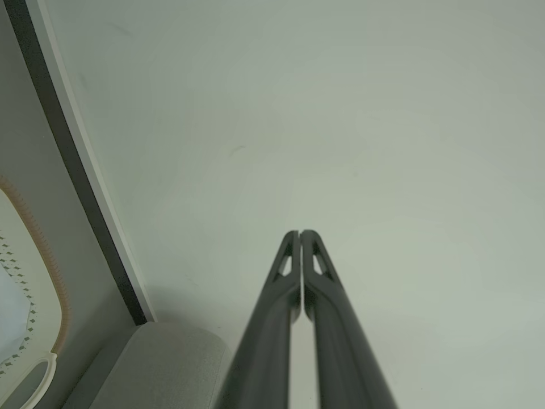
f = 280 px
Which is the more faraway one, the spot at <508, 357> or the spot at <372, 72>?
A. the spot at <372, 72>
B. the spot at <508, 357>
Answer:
B
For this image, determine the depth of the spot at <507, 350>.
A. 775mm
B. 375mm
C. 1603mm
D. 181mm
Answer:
A
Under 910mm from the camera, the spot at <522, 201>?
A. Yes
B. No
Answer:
A
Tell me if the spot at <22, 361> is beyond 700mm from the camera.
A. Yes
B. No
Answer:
B
